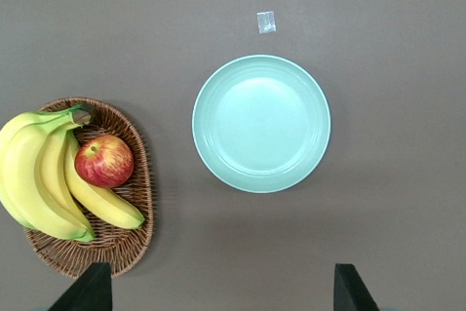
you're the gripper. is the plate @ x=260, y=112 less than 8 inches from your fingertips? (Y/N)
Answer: N
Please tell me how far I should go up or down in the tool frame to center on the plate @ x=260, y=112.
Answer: up 2.0 inches
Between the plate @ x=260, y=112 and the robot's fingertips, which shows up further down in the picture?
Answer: the robot's fingertips
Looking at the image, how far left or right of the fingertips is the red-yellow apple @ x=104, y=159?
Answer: left 7.2 inches
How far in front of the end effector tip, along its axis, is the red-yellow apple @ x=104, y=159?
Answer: 13.6 inches
